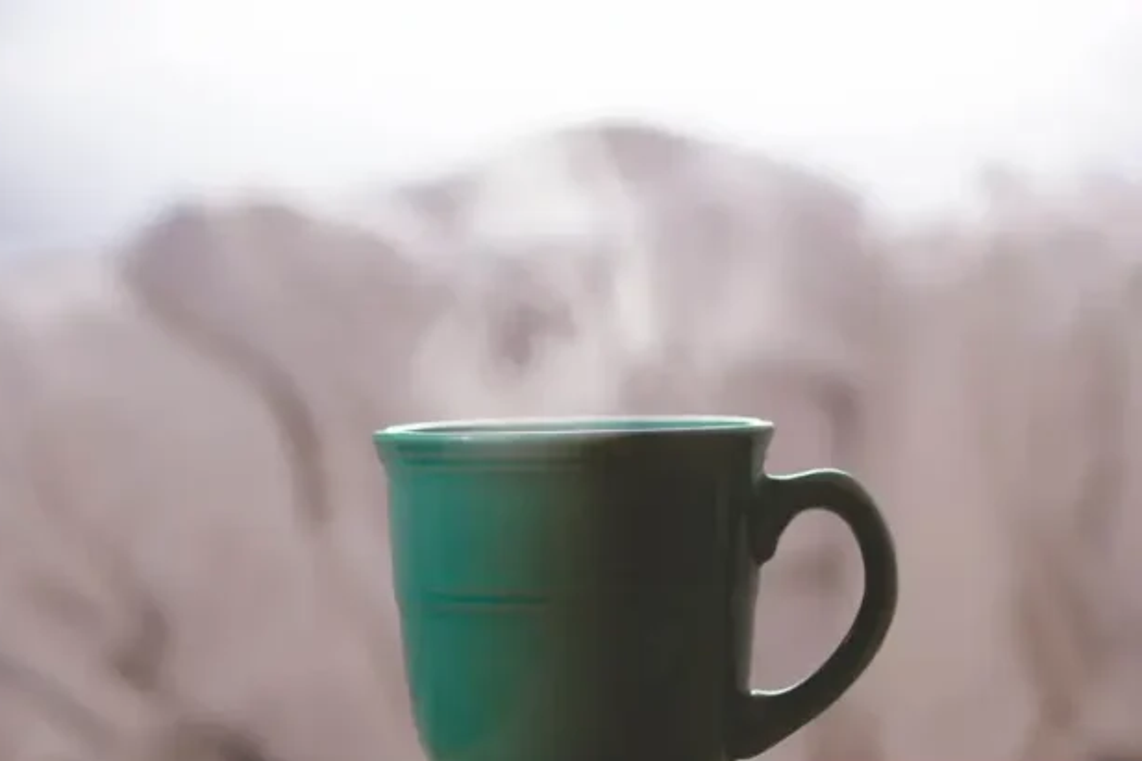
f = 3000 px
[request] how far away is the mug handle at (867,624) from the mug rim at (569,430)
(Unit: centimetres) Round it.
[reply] Close to 8 cm.
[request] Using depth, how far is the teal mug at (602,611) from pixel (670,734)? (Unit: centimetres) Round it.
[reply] ~3 cm
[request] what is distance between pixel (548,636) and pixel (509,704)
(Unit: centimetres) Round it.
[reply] Roughly 2 cm in a straight line.
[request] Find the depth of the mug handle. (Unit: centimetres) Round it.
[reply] About 72 cm.
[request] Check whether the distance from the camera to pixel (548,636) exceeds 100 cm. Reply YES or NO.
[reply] NO
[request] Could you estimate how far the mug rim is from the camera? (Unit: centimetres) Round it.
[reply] The camera is 73 cm from the mug rim.
